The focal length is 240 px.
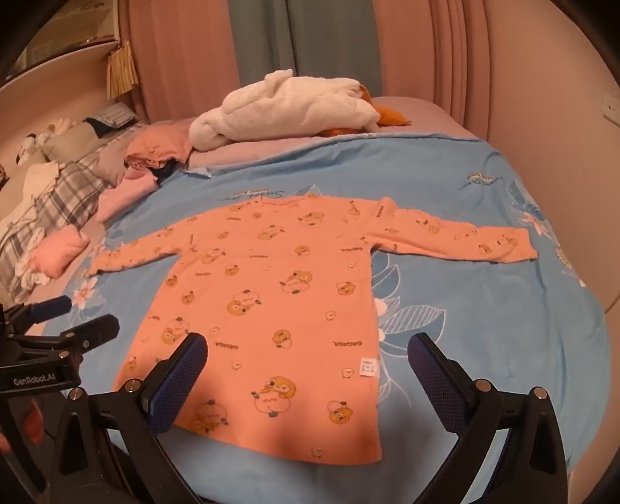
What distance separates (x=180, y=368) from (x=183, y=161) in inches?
31.80

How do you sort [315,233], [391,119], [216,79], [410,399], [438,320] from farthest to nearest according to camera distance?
[216,79], [391,119], [315,233], [438,320], [410,399]

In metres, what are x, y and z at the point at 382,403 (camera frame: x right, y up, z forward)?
(0.074, -0.140, 0.208)

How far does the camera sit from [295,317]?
0.971 feet

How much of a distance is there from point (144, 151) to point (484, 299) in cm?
99.9

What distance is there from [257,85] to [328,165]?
0.32 metres

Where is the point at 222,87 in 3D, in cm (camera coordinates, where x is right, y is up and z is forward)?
(-53.2, 108.4, 107.8)

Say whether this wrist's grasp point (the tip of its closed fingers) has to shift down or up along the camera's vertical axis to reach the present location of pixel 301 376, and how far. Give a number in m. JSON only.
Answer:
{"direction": "down", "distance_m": 0.082}

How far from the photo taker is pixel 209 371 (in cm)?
24.9

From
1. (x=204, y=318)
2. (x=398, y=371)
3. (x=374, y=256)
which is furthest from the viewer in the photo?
(x=374, y=256)

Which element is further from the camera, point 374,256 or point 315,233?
point 315,233

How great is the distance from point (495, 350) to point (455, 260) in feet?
0.52

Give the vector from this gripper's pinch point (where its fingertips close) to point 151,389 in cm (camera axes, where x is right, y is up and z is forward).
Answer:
(-5.5, -0.5, -6.8)

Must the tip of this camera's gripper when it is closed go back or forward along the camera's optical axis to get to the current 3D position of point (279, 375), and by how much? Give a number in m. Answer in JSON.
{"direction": "forward", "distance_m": 0.114}

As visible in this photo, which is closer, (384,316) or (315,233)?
(384,316)

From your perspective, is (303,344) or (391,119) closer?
(303,344)

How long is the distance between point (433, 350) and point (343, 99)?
687 millimetres

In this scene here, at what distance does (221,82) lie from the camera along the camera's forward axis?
105.3cm

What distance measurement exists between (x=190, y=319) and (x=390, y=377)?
27.2 centimetres

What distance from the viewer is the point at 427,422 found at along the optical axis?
0.601ft

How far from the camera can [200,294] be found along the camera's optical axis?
0.34 metres

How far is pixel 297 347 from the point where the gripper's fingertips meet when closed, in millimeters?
150

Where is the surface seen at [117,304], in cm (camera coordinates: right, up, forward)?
(-36.2, -7.1, 34.0)

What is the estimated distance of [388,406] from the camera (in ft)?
0.67

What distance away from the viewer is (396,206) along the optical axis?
0.43 metres

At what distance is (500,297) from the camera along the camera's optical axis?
26.9 centimetres

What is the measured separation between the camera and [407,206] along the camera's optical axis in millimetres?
443
